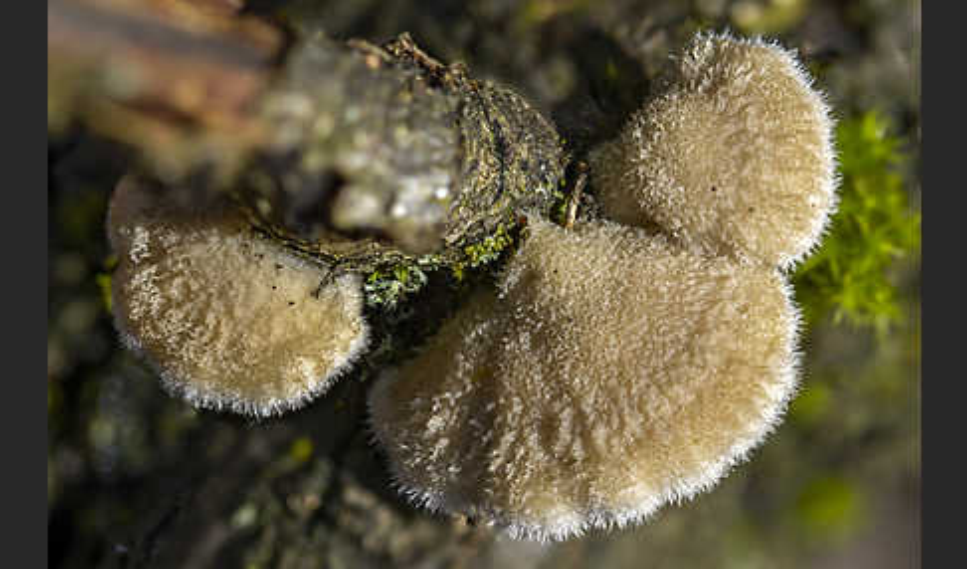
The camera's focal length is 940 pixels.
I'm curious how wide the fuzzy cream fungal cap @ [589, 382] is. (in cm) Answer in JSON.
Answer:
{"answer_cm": 2.4}
